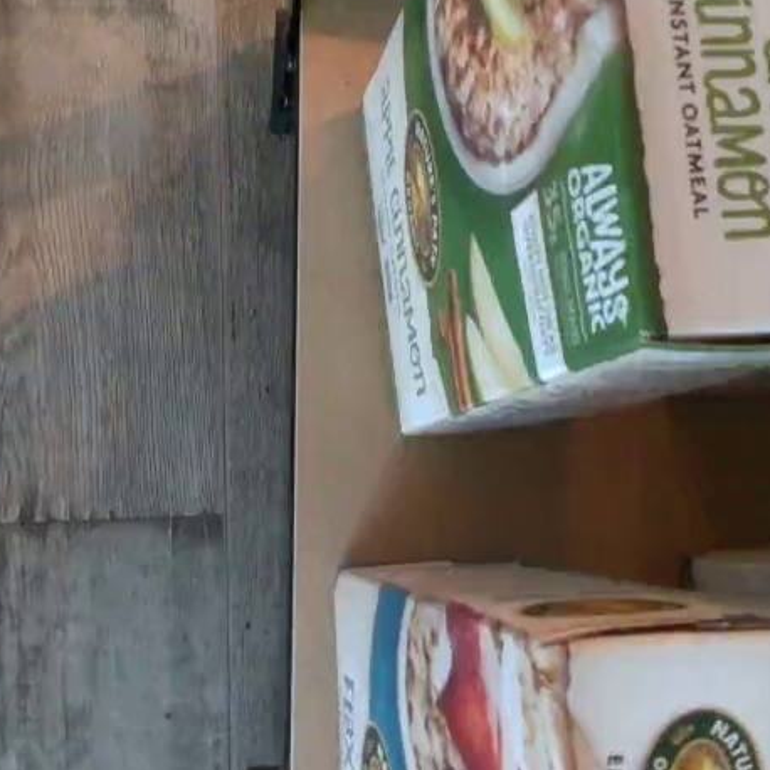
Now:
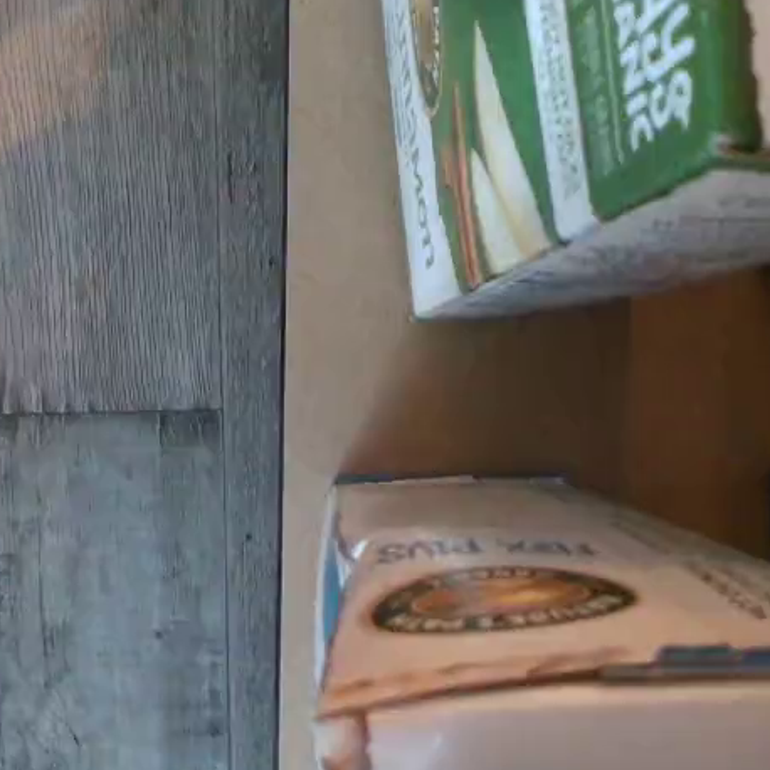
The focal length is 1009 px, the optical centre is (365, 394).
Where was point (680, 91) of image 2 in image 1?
[620, 305]
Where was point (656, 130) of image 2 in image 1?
[607, 324]
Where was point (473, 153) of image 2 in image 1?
[468, 319]
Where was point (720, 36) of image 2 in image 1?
[642, 277]
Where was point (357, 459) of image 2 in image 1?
[355, 552]
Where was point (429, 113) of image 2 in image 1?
[426, 284]
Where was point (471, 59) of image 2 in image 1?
[468, 257]
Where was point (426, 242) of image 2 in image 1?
[418, 377]
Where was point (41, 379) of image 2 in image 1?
[69, 491]
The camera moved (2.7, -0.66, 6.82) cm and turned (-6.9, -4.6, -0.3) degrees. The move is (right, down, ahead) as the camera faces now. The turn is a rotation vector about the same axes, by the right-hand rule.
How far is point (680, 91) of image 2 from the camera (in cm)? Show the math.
Same point in image 1: (620, 305)
Lens distortion: small
With the camera's turn undone = (620, 305) rotated by (6.9, 4.6, 0.3) degrees = (715, 178)
Shift in y = 178 − 91 = 87 px
Pixels from centre = 178 − 394 = -216 px
Depth = (focal length × move down − pixels from centre × move ahead) / shift = (1009 × (-0.66) − (-216) × 6.82) / 87 = (-665.94 − (-1473.12)) / 87 = 807.18 / 87 = 9.3 cm
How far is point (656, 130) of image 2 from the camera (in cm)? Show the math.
Same point in image 1: (607, 324)
Lens distortion: small
With the camera's turn undone = (607, 324) rotated by (6.9, 4.6, 0.3) degrees = (700, 199)
Shift in y = 199 − 130 = 69 px
Pixels from centre = 199 − 394 = -195 px
Depth = (focal length × move down − pixels from centre × move ahead) / shift = (1009 × (-0.66) − (-195) × 6.82) / 69 = (-665.94 − (-1329.9)) / 69 = 663.96 / 69 = 9.6 cm
